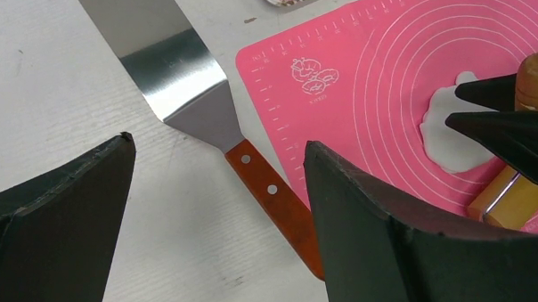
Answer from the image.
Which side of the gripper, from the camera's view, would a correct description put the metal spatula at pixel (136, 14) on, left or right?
Left.
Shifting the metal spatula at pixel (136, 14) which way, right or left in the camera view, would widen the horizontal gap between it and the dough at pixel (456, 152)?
Left.
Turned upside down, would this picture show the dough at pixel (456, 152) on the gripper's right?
No.
